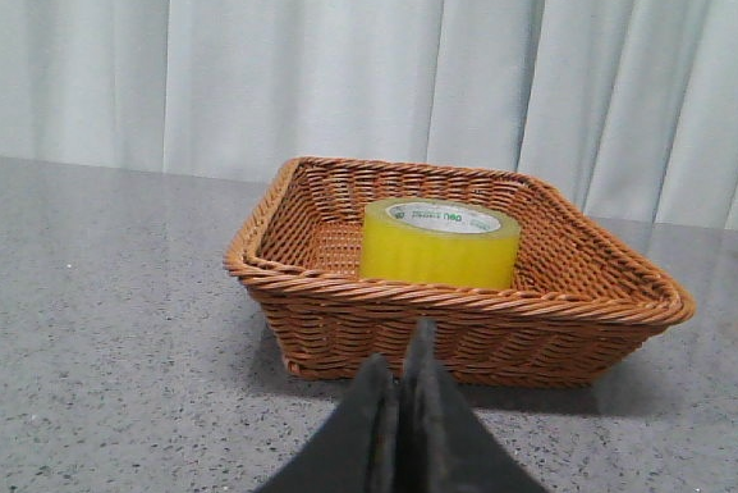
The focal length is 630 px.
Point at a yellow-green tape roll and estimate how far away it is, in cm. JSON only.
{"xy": [420, 240], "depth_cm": 39.4}
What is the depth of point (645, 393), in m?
0.362
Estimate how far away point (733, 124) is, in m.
0.779
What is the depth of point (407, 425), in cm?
10.5
